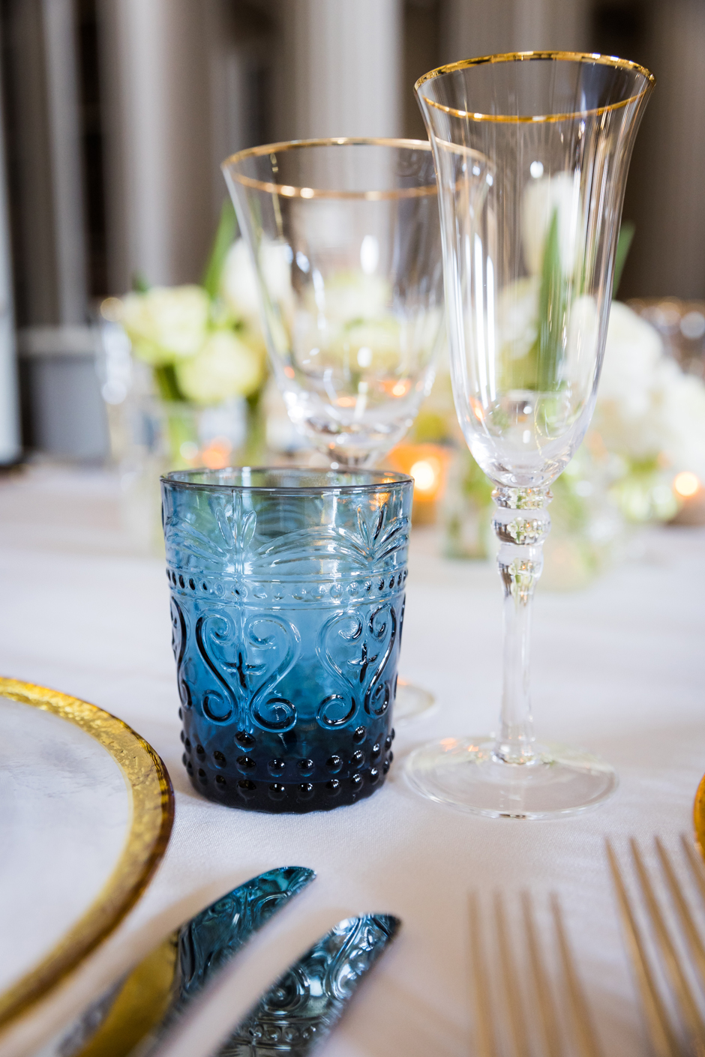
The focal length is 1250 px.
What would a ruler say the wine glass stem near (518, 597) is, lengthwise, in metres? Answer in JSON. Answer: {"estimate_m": 0.089}
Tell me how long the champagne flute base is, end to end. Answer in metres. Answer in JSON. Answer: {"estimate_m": 0.067}
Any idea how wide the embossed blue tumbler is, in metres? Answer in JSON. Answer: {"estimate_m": 0.067}
